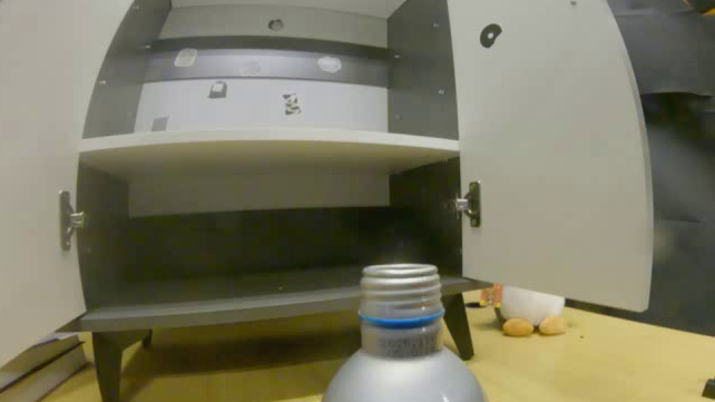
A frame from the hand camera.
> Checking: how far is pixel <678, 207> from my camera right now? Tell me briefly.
67.3 centimeters from the camera.
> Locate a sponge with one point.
This image doesn't seem to have a sponge in it.
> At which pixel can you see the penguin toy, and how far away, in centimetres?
I can't tell, because I don't see any penguin toy.
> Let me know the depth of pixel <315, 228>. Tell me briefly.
60.7 centimeters or so.
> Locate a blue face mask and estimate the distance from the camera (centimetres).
I don't see a blue face mask.
